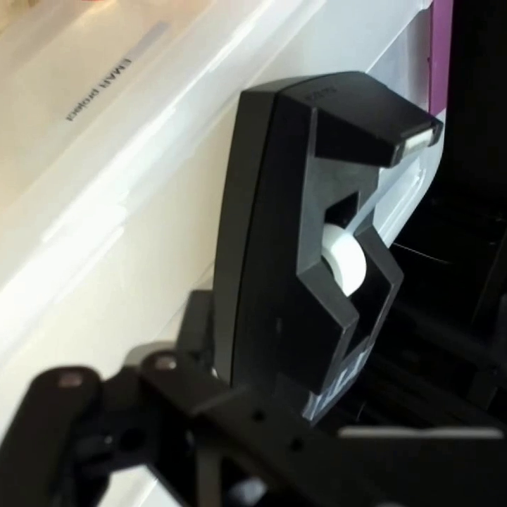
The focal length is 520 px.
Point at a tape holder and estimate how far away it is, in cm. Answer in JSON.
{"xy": [263, 260], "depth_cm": 21.5}
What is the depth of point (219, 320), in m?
0.25
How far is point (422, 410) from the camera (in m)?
0.86
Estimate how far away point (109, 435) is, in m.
0.11
